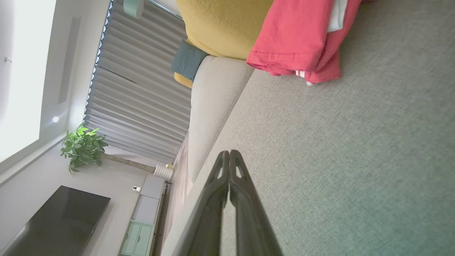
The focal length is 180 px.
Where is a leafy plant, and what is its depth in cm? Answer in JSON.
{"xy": [84, 145], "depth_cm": 291.2}
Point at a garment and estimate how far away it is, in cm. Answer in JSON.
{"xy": [295, 39], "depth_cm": 17.8}
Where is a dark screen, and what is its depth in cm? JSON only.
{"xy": [57, 220], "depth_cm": 205.7}
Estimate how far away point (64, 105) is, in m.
3.201
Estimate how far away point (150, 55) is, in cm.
325.0
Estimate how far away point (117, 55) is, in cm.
316.3
